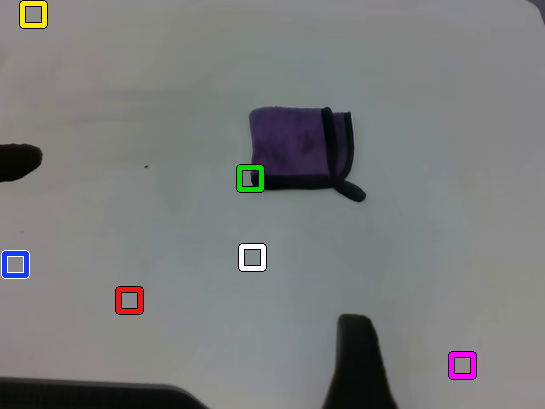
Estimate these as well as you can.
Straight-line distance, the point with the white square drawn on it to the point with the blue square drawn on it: 9.4 inches.
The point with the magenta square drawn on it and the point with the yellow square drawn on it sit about 28.1 inches from each other.
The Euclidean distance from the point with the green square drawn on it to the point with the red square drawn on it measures 7.3 inches.
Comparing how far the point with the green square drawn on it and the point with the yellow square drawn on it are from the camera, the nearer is the point with the green square drawn on it.
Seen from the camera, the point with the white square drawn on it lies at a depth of 20.8 inches.
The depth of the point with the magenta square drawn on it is 18.4 inches.
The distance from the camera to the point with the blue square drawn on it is 20.8 inches.
